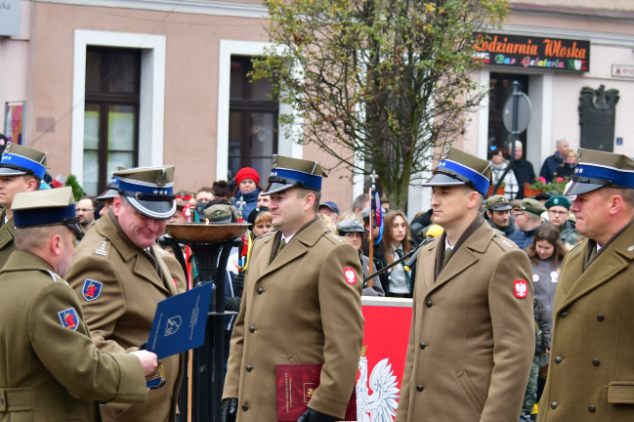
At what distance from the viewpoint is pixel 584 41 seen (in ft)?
174

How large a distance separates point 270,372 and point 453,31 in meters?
25.5

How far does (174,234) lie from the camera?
15690 mm

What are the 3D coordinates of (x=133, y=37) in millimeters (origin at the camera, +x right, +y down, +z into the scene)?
(-2914, -2751, 43708)

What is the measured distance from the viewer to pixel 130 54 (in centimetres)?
4419

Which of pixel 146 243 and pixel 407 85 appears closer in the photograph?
pixel 146 243

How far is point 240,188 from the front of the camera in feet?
109

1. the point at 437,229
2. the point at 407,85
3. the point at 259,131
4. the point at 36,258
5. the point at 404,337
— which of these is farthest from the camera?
the point at 259,131

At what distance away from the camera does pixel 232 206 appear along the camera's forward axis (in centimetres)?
2896

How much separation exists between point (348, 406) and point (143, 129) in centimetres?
3149

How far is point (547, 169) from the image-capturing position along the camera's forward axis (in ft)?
148

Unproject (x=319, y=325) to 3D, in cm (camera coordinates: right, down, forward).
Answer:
(1, 55, 1318)

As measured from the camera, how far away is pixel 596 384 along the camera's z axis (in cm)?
1139

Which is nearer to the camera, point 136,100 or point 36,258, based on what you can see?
point 36,258

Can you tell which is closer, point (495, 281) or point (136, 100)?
point (495, 281)

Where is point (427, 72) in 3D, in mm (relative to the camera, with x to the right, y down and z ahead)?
(1537, -1925, 38268)

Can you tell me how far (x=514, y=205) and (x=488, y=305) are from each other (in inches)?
675

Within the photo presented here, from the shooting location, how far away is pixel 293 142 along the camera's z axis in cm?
4528

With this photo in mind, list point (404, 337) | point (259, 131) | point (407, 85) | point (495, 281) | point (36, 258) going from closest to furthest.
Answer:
point (36, 258) → point (495, 281) → point (404, 337) → point (407, 85) → point (259, 131)

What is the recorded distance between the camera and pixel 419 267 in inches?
509

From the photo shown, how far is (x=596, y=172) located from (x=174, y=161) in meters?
33.1

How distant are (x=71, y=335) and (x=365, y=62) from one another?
28278 mm

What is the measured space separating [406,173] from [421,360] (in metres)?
26.2
